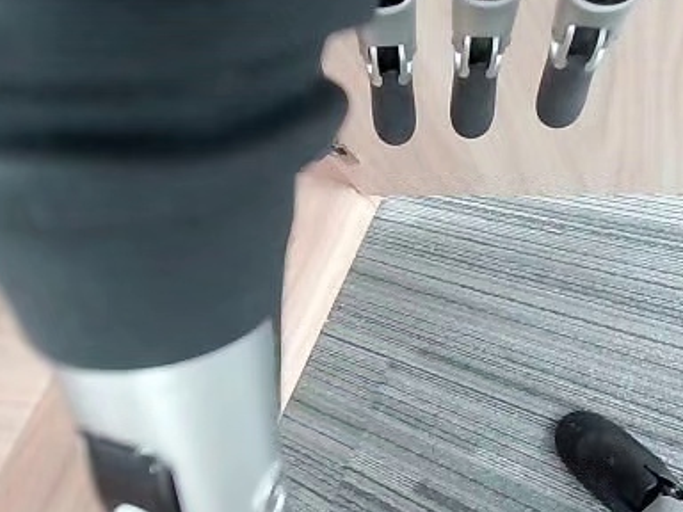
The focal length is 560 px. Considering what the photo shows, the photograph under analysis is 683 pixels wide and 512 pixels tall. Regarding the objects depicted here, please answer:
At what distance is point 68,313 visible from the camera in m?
0.066

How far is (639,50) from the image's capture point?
41.8cm

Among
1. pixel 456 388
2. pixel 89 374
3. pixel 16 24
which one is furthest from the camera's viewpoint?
pixel 456 388

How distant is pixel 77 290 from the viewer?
0.210ft

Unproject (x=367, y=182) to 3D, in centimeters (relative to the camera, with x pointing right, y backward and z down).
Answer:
(3.6, -77.7, -10.0)

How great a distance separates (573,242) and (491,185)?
12.1 cm

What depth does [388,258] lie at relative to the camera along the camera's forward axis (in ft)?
2.419

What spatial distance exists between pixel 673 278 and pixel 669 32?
28.4cm

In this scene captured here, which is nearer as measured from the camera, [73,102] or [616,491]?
[73,102]

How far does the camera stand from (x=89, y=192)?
56 millimetres

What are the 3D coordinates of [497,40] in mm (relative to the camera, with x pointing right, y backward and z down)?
(43, -158, -59)

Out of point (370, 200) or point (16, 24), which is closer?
point (16, 24)

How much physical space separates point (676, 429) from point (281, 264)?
57.5 cm

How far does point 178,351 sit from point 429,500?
574mm

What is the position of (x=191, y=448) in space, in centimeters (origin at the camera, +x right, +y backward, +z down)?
(-2.1, -7.8, 2.7)

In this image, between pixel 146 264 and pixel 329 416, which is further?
pixel 329 416

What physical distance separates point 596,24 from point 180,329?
12.3 centimetres

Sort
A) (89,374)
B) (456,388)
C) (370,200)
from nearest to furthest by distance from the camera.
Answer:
(89,374) < (456,388) < (370,200)

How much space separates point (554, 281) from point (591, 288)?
40 millimetres

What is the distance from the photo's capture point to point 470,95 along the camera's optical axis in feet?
0.594

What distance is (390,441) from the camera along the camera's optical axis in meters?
0.621

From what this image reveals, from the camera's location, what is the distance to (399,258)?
0.730 metres

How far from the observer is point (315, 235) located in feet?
2.364
